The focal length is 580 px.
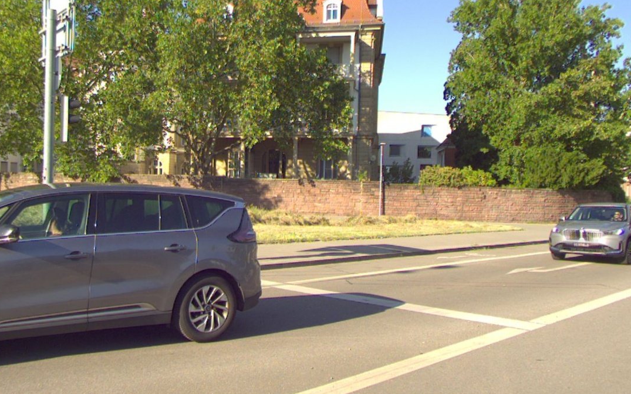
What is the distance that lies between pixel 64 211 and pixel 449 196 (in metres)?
34.9

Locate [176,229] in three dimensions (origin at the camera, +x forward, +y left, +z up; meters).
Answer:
(6.01, 1.46, -0.33)

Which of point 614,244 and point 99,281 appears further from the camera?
point 614,244

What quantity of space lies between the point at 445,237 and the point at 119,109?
2766 cm

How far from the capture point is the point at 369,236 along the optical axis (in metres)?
20.8

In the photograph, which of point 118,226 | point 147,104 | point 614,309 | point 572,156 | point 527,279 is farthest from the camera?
point 572,156

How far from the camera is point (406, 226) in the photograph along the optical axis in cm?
2672

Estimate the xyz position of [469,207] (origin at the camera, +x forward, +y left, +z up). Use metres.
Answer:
(40.04, -9.72, -0.63)

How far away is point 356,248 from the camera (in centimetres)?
1669

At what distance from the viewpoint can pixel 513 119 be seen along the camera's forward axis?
49708 mm

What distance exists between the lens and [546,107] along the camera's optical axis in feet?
150

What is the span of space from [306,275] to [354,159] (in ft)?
131

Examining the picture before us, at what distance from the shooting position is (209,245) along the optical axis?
20.2 feet

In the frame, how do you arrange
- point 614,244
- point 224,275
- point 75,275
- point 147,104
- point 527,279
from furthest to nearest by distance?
1. point 147,104
2. point 614,244
3. point 527,279
4. point 224,275
5. point 75,275

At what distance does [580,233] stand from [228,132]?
35644mm

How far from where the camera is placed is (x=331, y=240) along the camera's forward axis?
1872cm

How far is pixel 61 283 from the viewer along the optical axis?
5171 mm

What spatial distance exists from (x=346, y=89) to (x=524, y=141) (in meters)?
13.3

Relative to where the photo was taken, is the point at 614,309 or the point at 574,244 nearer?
the point at 614,309

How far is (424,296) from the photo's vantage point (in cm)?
973

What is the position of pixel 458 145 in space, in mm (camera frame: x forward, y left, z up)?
(79582, -17838, 6411)

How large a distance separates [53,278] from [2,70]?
3652 cm

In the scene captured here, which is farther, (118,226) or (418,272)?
(418,272)
